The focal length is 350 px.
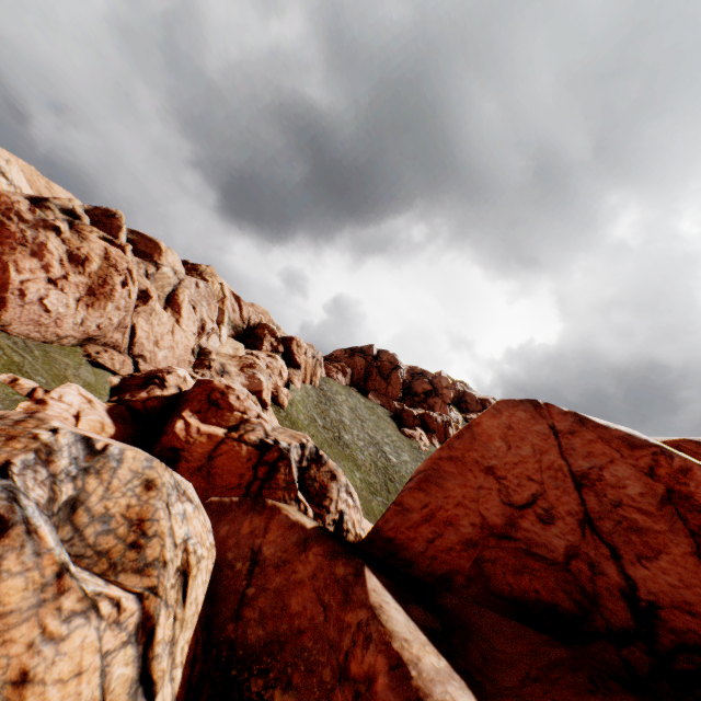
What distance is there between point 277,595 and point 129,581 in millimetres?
5100

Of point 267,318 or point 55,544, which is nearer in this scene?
point 55,544

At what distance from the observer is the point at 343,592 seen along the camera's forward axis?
1039cm

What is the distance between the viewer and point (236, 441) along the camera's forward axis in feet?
52.8

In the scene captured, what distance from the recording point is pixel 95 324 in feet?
57.3

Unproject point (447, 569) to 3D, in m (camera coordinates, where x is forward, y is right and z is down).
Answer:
(15.19, 4.20, 9.47)

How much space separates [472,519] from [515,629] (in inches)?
200

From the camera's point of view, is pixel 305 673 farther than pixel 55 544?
Yes

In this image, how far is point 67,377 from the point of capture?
49.9ft

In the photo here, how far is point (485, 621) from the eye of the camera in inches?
450

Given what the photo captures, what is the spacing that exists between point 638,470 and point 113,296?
27.1m

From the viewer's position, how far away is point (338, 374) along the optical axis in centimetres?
6388

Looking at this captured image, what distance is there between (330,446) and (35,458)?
33.1 meters

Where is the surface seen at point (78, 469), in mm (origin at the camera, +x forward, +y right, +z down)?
(7605, -5906, 2579)

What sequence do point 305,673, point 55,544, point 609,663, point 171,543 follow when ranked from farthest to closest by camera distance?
1. point 609,663
2. point 305,673
3. point 171,543
4. point 55,544

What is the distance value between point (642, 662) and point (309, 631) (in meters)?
12.5

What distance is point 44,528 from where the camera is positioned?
19.8 ft

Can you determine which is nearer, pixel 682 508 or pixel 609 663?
pixel 609 663

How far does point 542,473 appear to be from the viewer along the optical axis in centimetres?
1706

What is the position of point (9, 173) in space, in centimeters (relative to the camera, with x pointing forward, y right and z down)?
(5853, -5698, -2954)

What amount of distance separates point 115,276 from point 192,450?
10.6 metres

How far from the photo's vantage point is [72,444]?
7754mm

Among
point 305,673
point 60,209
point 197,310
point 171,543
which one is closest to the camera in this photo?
point 171,543
